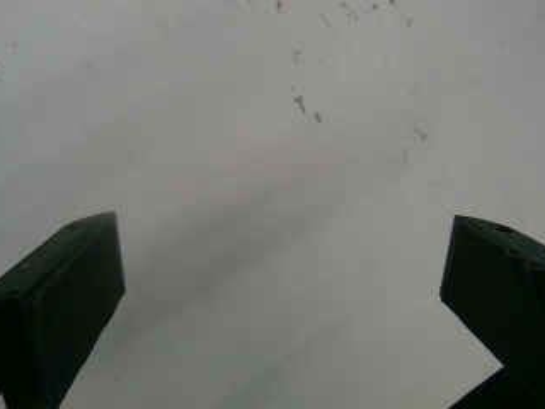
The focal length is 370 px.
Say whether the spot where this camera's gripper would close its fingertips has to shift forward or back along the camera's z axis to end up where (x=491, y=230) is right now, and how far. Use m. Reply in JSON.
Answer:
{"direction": "back", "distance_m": 0.029}

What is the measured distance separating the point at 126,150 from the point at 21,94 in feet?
0.149

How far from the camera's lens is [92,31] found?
0.470 feet

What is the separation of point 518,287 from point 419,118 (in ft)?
0.401

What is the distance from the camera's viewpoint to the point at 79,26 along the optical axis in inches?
5.58

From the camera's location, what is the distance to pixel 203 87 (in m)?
0.154

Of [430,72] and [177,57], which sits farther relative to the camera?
[430,72]

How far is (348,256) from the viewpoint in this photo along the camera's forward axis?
0.171m

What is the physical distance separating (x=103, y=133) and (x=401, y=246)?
0.141m

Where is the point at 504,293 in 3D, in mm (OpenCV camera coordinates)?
(46, 18, 77)

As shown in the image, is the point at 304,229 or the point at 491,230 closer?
the point at 491,230

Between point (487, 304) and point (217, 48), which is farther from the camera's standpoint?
point (217, 48)

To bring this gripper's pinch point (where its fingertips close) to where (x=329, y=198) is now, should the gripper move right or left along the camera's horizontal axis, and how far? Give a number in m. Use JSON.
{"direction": "right", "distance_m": 0.025}

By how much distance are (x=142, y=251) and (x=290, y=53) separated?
107 millimetres

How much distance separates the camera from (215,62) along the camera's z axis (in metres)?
0.156

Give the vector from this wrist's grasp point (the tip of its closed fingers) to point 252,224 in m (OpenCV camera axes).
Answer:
(-0.009, 0.001, 0.046)

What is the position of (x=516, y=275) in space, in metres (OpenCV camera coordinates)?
(0.046, 0.013, 0.074)

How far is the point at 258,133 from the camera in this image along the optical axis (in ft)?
0.526

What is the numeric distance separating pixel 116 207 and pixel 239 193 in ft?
0.167

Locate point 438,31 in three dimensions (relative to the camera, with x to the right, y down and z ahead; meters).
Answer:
(0.079, -0.083, 0.182)

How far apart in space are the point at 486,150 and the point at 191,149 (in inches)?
5.63

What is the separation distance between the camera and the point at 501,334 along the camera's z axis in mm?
79

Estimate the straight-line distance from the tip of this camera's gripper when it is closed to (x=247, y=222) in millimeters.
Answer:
47

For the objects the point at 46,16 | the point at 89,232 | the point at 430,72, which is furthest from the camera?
the point at 430,72

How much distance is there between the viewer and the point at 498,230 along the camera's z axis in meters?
0.085

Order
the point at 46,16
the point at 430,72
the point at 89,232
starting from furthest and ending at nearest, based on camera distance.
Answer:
the point at 430,72 > the point at 46,16 > the point at 89,232

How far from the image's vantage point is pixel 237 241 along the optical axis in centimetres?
15.9
